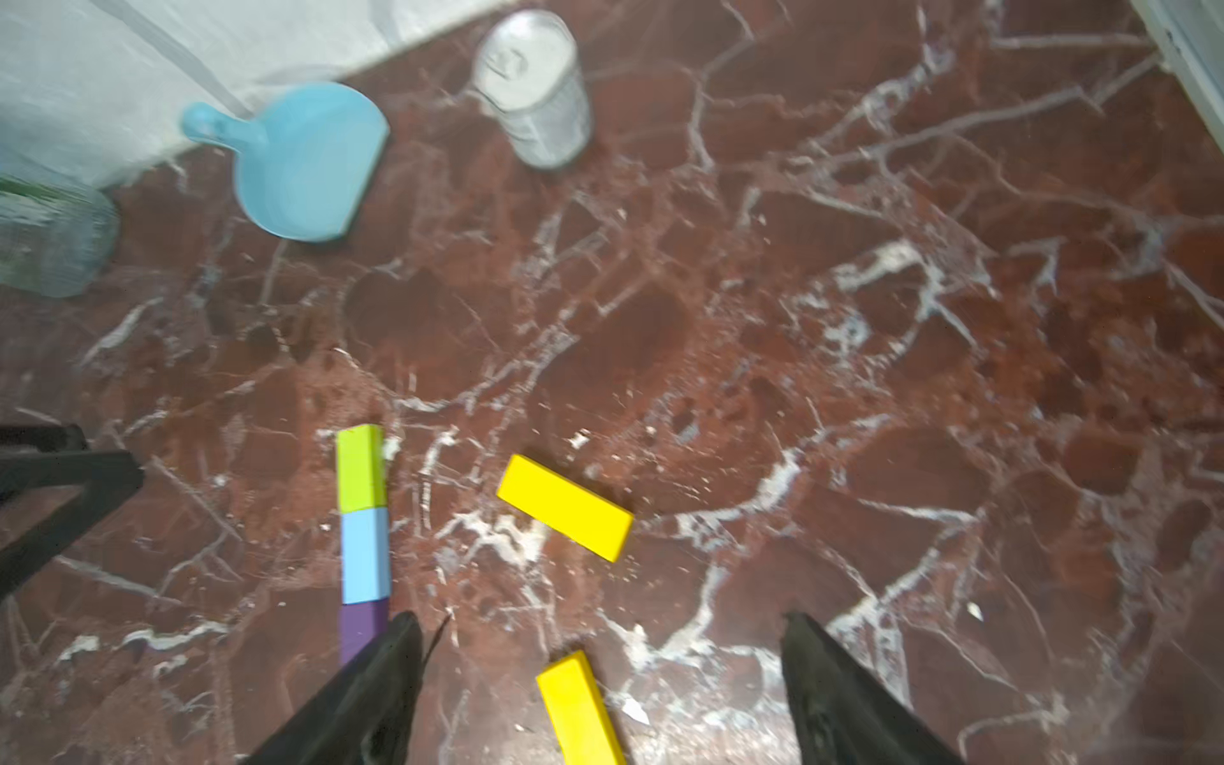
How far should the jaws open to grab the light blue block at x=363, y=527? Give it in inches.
About 1.3 inches

